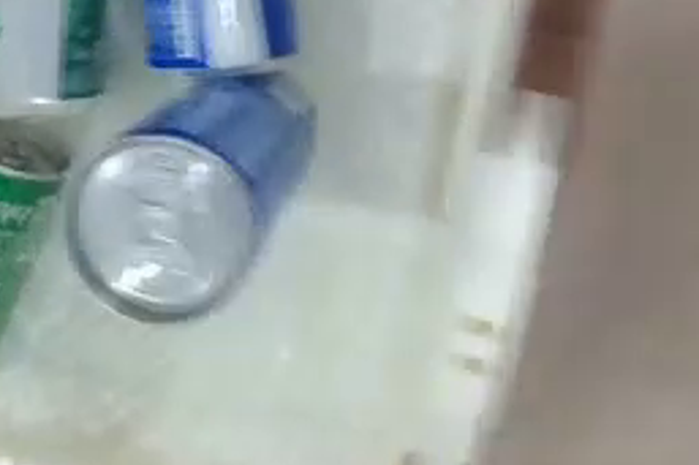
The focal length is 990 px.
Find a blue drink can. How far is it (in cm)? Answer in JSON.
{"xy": [175, 208], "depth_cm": 25.4}
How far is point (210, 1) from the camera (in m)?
0.30
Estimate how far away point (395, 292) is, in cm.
37.5
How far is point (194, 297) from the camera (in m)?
0.26
